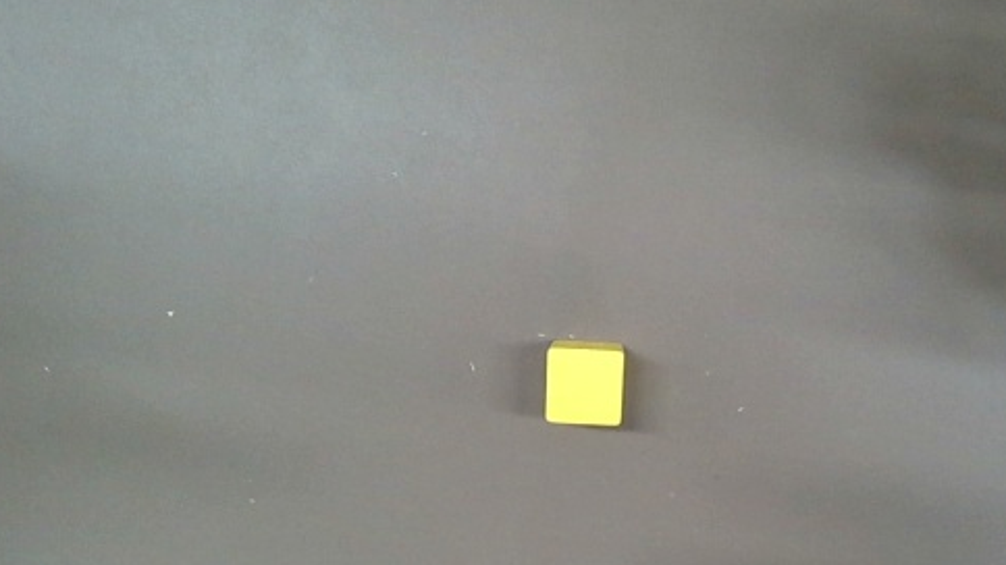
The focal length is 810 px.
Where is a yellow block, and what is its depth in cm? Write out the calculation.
Position in the image: (585, 370)
Opposite edges: (583, 425), (586, 344)
Size in the image = √((586 - 583)² + (425 - 344)²) = 81 px
Physical size ≈ 5.3 cm
Depth = focal length · physical size / size in the image = 810 · 5.3 / 81 = 53.0 cm
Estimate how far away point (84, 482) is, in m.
0.593
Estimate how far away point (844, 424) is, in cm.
57.7
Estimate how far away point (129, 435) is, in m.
0.587
